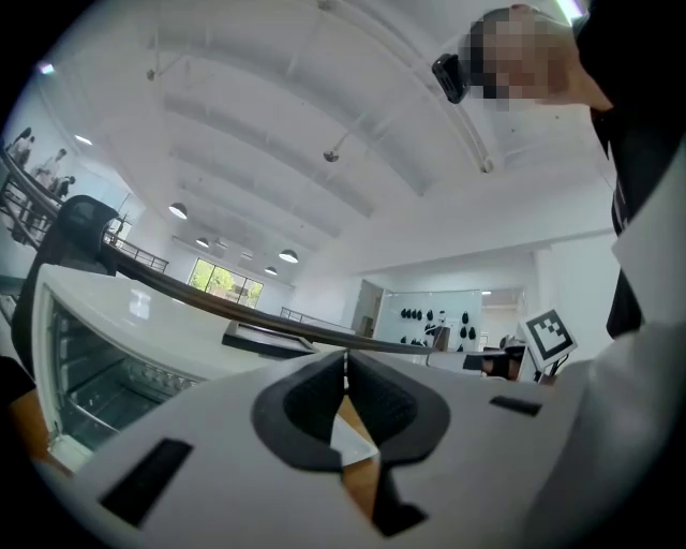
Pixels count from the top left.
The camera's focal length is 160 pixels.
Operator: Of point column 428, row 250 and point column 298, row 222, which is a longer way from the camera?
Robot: point column 298, row 222
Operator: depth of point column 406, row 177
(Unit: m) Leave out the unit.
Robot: 2.54
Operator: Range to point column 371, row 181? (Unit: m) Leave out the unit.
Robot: 3.10
